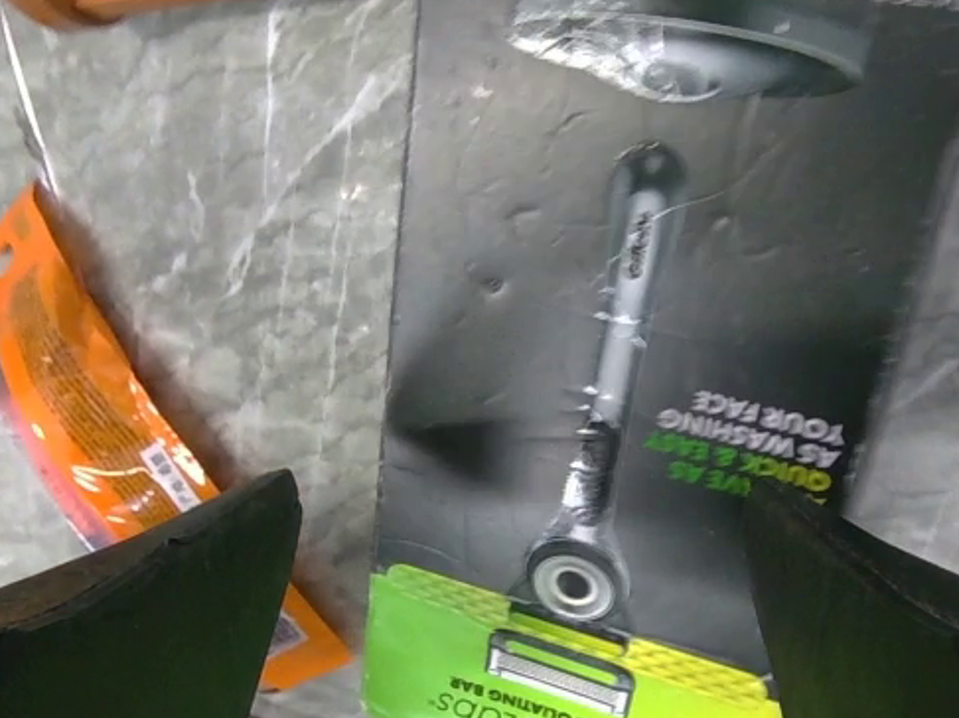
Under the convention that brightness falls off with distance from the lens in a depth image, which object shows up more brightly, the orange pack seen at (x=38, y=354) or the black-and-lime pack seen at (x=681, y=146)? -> The black-and-lime pack.
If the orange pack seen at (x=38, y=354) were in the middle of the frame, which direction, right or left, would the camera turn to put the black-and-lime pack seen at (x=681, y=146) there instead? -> Right.
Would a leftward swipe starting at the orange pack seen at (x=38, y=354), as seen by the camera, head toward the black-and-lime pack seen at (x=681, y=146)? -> No.
